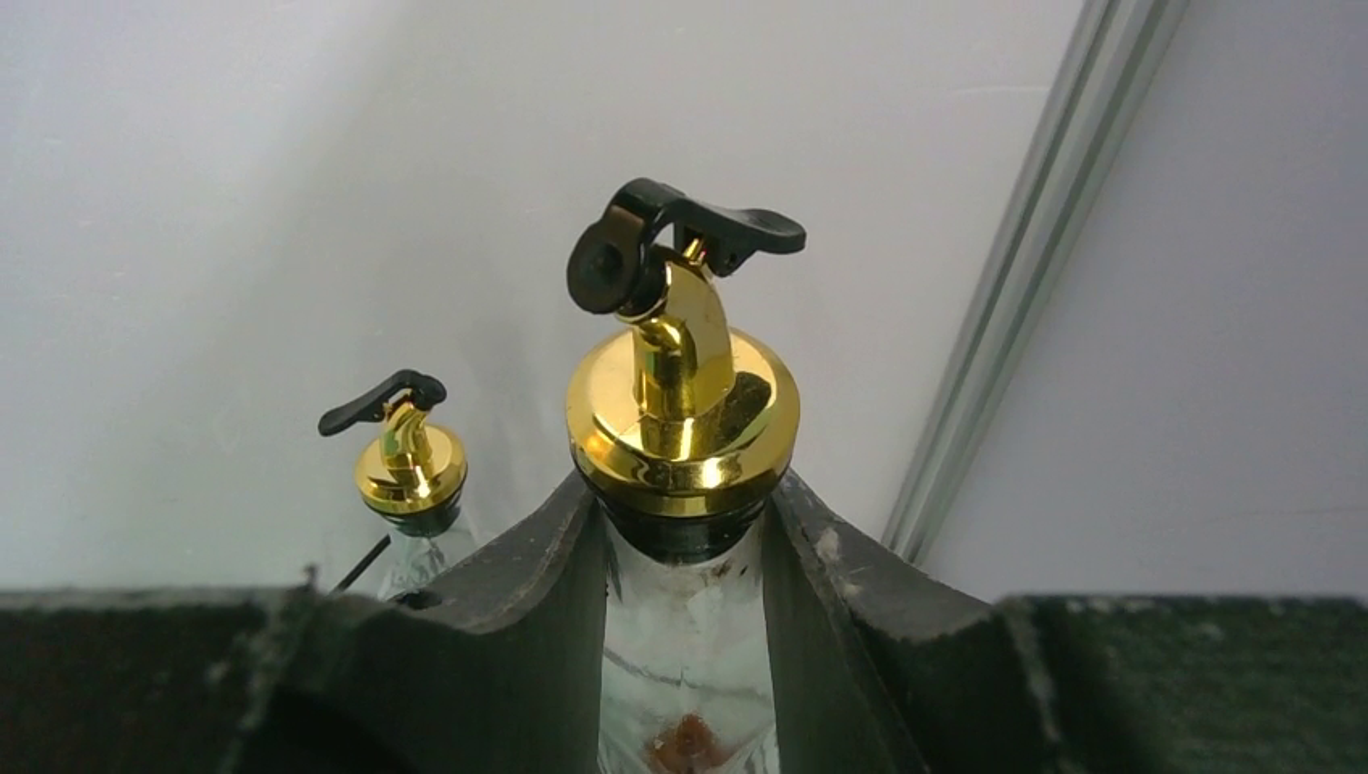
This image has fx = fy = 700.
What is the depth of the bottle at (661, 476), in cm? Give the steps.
Actual size ≈ 2.9 cm
Opposite edges: (582, 474), (777, 481)
Size in pixels = √((777 − 582)² + (481 − 474)²) = 195 px
Distance from the camera = focal length × actual size / size in pixels = 700 × 2.9 / 195 = 10.4 cm
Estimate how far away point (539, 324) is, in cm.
40.8
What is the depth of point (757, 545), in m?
0.124
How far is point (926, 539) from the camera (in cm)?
62.9
